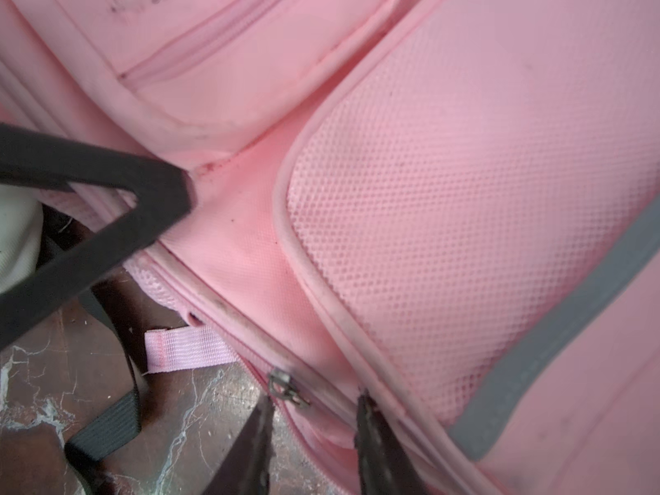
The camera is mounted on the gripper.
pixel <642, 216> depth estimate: 0.088 metres
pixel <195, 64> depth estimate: 0.089 metres
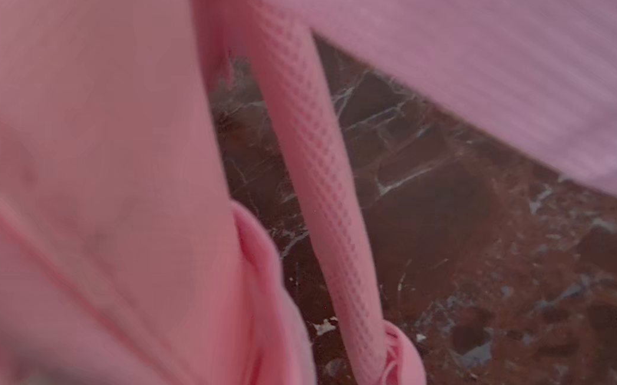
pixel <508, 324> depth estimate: 0.221 metres
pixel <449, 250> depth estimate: 0.247 metres
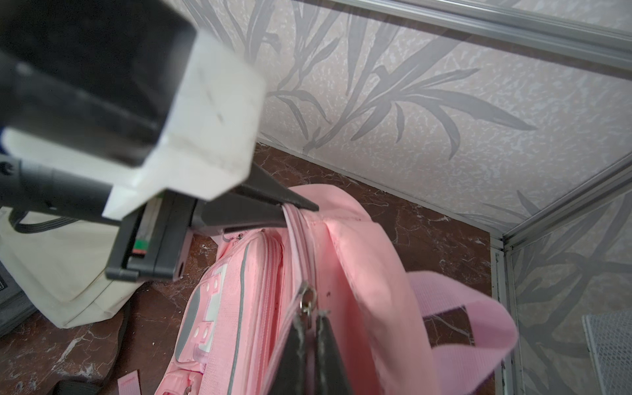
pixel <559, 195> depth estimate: 0.475 metres
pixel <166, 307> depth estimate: 0.439 metres
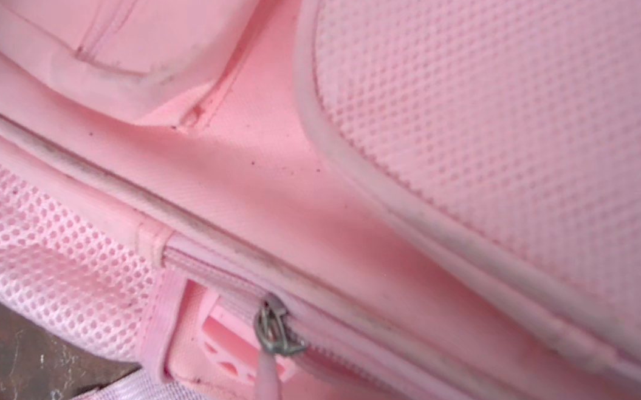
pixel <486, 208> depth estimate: 0.074 metres
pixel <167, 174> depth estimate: 0.088 metres
